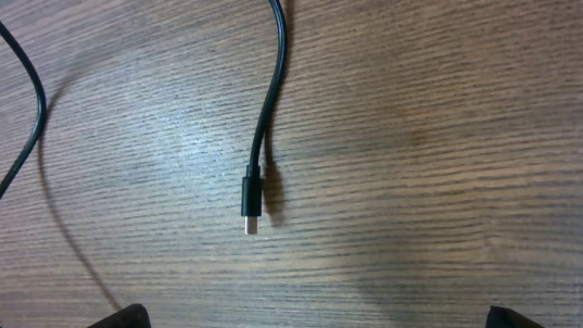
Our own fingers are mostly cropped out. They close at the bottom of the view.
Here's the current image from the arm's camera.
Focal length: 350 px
Input: Side offset from my fingertips to the small plug at x=252, y=184?
A) right by 1.1 inches
B) left by 1.1 inches
Output: B
Input: To center the gripper's aim on the small plug at x=252, y=184, which vertical direction in the camera picture?
A) down
B) up
Output: B
Input: if the hand moves 1 inch straight ahead, does it still fall short of the small plug at x=252, y=184
A) No
B) Yes
Output: B
